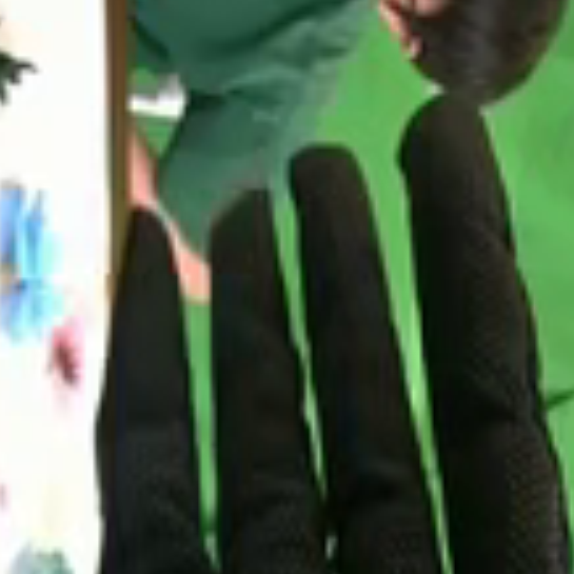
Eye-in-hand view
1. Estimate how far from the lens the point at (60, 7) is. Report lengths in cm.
37.5 centimetres
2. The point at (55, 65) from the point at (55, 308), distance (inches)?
3.7 inches
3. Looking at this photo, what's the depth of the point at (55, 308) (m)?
0.324 metres
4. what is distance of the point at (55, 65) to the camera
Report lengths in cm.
37.0 centimetres
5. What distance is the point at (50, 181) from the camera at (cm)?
36.6 centimetres
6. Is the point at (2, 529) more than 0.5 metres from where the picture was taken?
no
